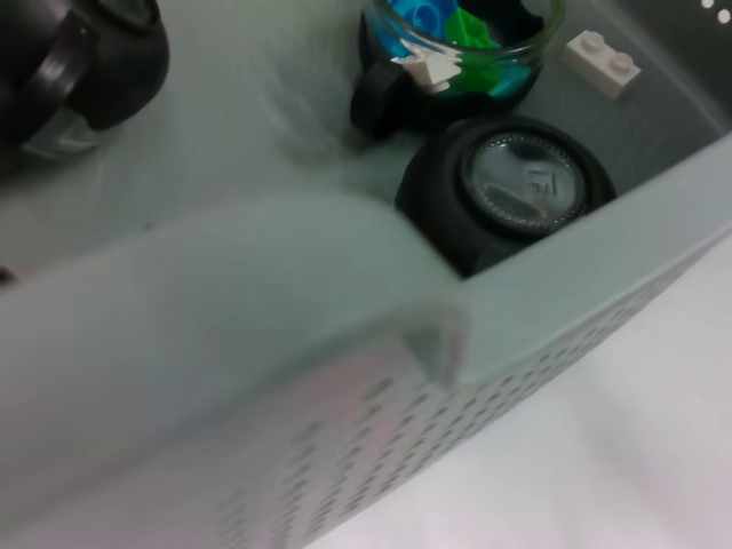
What depth would a depth sensor at the camera report for the point at (517, 470)? No need to be exact.
Answer: In this image, the depth of the point at (517, 470) is roughly 220 millimetres.
The white block at (602, 61) from the point at (519, 517), distance? No need to be exact.
Answer: The direct distance between the white block at (602, 61) and the point at (519, 517) works out to 198 millimetres.
Find a jar and give the pixel.
Answer: (463, 41)
Report the depth value at the black teacup at (503, 189). No need to be exact.
Answer: The distance from the camera to the black teacup at (503, 189) is 217 millimetres.
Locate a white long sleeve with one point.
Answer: There isn't a white long sleeve in this view.
